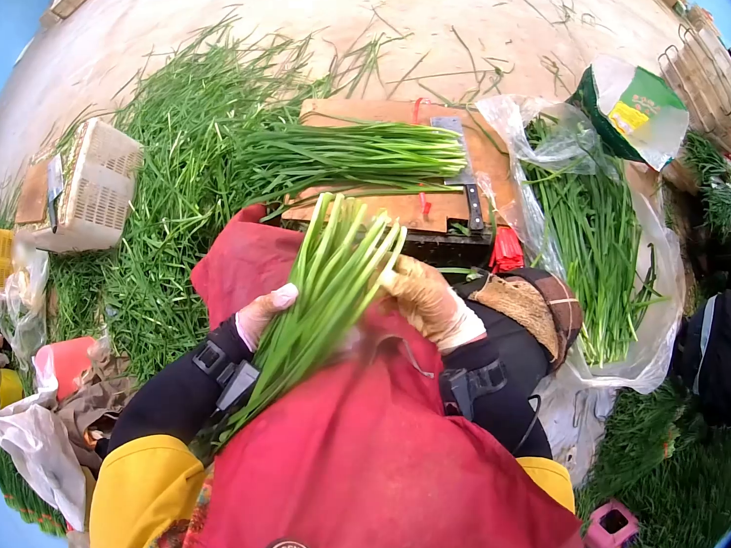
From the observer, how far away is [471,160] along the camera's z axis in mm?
597

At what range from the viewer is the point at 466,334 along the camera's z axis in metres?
0.339

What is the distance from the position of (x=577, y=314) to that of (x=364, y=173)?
474 millimetres

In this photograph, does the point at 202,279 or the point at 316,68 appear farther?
the point at 316,68

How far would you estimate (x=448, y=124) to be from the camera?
60.1 cm

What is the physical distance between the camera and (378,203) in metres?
0.608

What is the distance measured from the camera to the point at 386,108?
62.5cm

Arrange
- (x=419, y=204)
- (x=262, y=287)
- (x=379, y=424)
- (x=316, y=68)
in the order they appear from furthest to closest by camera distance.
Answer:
(x=316, y=68) → (x=419, y=204) → (x=262, y=287) → (x=379, y=424)

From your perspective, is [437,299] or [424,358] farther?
[424,358]

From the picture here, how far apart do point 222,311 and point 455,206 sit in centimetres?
47.1

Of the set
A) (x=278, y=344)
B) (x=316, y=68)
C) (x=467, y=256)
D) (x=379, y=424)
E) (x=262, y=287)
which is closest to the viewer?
(x=379, y=424)

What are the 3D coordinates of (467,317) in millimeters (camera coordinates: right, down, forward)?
(121, 52, 346)

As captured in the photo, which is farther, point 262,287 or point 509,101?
point 509,101

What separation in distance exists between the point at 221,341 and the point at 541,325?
449 mm

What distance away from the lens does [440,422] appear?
27.7 cm

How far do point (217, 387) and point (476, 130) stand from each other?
68.7 centimetres

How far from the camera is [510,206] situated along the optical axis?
0.574 metres

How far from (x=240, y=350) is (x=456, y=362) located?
0.877 feet

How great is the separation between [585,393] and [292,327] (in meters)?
1.117

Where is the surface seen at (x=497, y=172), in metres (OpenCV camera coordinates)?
(0.293, -0.223, 0.603)

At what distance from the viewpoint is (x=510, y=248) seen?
567 millimetres

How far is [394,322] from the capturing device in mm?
491

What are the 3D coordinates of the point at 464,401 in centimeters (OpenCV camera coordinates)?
(11.2, 14.5, 31.0)
